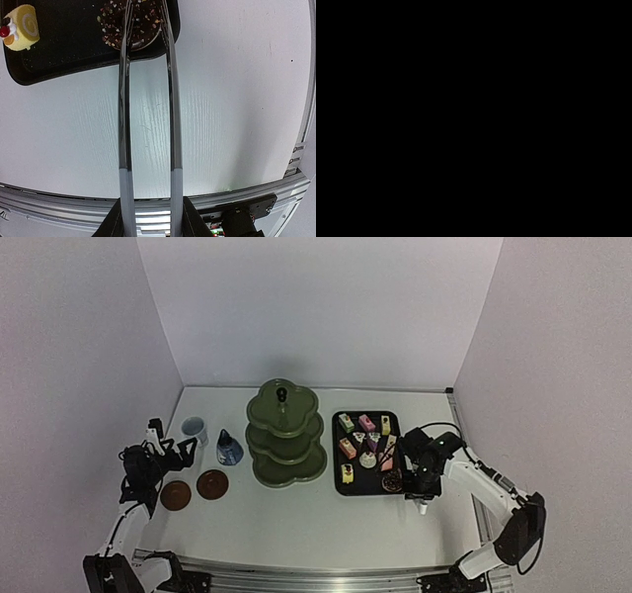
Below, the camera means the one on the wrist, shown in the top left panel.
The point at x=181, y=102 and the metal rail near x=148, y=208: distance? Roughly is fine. Roughly 20 cm in a straight line.
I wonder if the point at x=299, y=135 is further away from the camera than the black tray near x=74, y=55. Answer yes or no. yes
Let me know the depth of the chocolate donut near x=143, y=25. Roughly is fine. Around 15 cm.
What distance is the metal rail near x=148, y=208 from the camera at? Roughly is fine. Its depth is about 29 cm.
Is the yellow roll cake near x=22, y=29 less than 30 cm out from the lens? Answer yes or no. yes
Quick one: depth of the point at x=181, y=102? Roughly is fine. About 22 cm.
